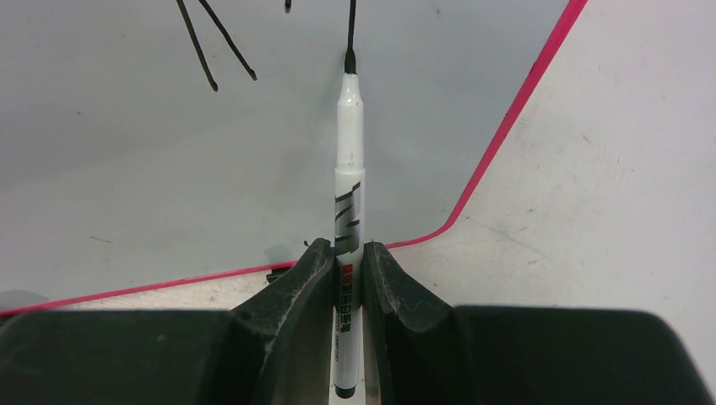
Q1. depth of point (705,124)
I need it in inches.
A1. 11.7 in

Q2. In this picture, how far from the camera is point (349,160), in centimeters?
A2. 11.5 cm

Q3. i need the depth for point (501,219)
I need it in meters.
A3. 0.270 m

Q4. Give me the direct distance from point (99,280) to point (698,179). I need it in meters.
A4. 0.441 m

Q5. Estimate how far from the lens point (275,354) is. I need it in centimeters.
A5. 4.4 cm

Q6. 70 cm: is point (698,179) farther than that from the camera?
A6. No

